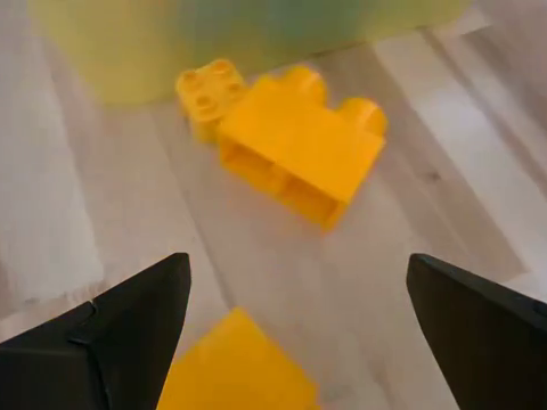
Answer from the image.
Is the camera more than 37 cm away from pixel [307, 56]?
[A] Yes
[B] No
[B] No
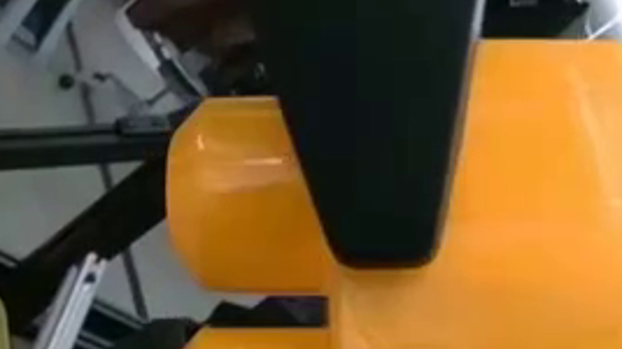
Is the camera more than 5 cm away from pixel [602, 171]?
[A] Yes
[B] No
[A] Yes
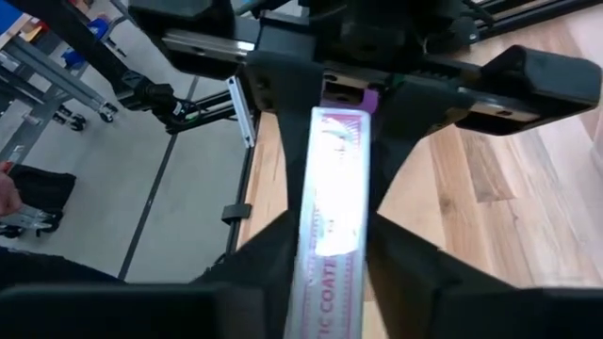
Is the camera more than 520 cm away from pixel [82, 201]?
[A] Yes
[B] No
[B] No
